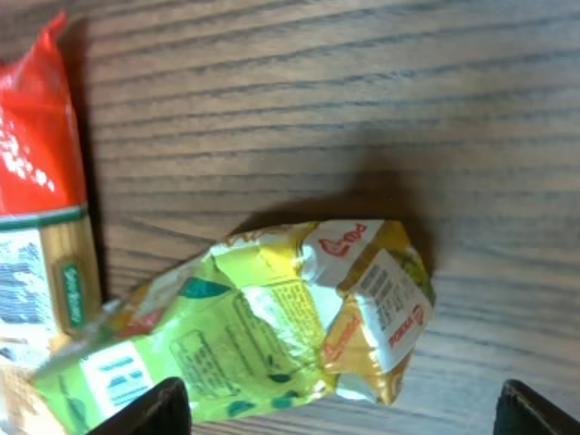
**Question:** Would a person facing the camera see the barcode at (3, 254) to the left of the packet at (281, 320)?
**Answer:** no

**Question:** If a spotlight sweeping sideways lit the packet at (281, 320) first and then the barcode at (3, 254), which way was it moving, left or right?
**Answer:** left

